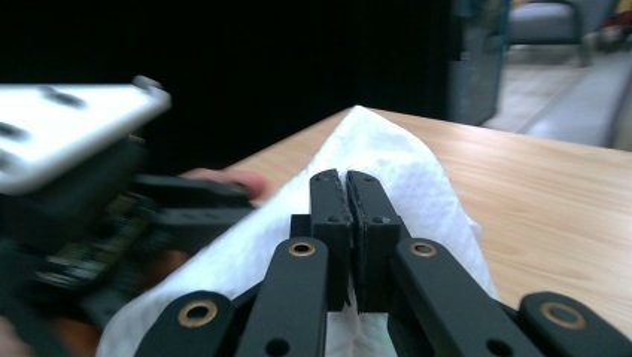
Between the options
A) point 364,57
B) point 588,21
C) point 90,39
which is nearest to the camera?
point 90,39

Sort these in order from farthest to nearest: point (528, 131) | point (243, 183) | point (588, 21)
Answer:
point (588, 21) > point (528, 131) > point (243, 183)

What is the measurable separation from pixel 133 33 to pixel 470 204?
967mm

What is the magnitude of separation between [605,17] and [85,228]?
12.771ft

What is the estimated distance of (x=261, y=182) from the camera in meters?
0.173

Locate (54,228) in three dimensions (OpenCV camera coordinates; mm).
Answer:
(-77, 15, 95)

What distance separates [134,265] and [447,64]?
148.5 cm

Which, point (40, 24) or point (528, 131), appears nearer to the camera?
point (40, 24)

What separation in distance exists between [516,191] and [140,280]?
39.0 cm

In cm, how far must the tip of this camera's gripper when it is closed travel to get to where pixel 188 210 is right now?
8.0

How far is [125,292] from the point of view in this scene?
122mm

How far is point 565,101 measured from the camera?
207.7 cm

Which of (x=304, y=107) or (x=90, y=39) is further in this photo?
(x=304, y=107)

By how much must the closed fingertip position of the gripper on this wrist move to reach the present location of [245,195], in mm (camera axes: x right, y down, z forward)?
(-45, 2, 55)

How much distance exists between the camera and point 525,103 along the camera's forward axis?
2.149 m

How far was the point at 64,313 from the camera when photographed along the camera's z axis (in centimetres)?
11.9

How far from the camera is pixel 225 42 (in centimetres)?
109.3

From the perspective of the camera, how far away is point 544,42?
2713 millimetres

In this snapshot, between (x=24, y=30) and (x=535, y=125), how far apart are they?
2237 mm

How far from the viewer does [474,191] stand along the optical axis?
1.268 feet

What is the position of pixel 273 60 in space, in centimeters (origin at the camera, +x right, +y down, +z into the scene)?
(-15.9, -45.5, 124.5)

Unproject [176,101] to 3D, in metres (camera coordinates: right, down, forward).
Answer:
(-0.438, -0.242, 1.022)

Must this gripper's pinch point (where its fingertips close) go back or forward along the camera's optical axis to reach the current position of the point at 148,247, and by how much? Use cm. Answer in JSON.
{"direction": "forward", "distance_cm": 2.5}

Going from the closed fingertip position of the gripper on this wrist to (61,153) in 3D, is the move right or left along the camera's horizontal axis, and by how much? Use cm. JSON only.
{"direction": "left", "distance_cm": 7.8}

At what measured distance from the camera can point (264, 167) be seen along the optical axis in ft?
1.744

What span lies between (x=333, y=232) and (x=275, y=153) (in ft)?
1.652

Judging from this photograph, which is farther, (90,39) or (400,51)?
(400,51)
